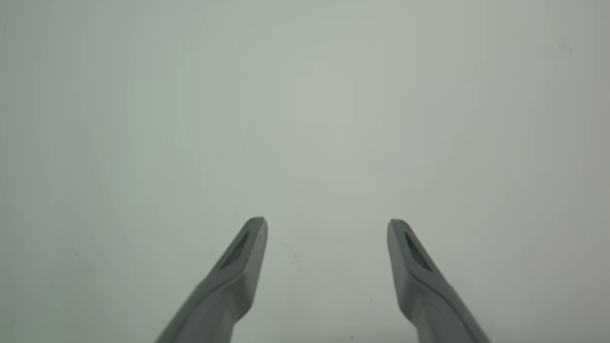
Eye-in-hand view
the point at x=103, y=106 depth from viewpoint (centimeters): 47
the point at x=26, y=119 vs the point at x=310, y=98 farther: point at x=26, y=119
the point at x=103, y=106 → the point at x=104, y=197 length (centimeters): 13
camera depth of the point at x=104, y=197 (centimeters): 47
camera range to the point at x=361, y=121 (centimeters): 39
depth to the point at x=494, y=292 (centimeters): 37
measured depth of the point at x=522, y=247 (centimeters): 36
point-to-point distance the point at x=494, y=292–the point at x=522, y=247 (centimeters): 7
